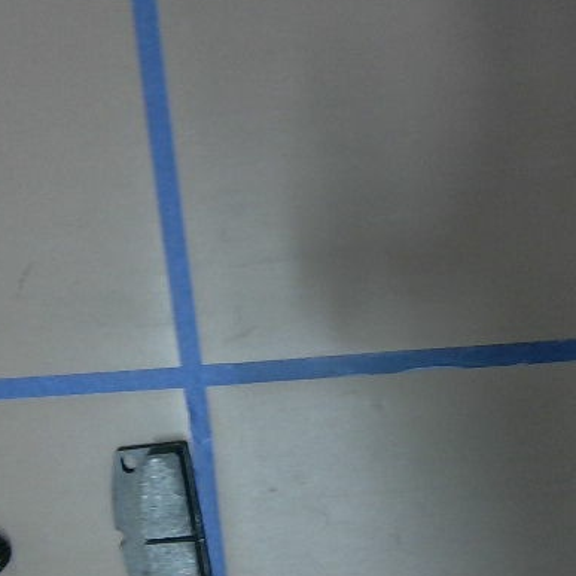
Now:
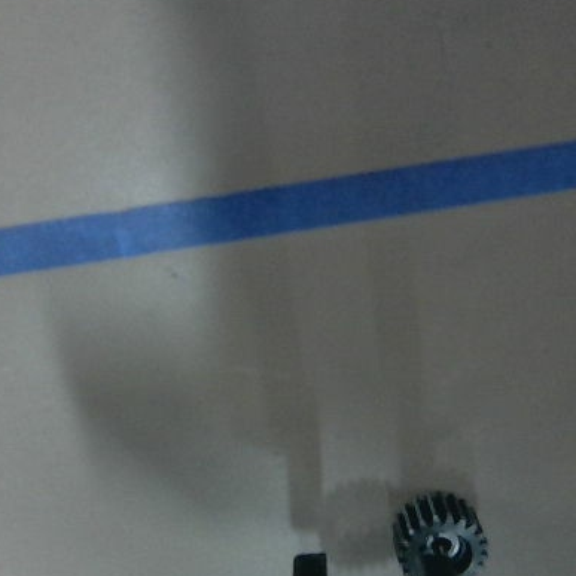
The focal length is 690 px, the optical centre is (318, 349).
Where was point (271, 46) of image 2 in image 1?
out of view
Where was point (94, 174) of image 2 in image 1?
out of view
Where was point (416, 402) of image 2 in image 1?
out of view
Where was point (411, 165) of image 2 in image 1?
out of view
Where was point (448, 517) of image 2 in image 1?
out of view
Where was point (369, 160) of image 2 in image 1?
out of view
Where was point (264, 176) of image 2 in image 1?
out of view
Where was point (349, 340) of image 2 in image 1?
out of view
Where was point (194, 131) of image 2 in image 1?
out of view
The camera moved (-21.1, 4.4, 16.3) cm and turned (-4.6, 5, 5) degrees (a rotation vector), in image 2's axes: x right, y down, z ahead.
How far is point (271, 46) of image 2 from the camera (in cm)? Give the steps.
In image 1: out of view, so can't triangulate
Depth by eye ≈ 13.4 cm
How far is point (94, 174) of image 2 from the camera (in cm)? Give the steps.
In image 1: out of view, so can't triangulate
Depth by eye ≈ 14.0 cm
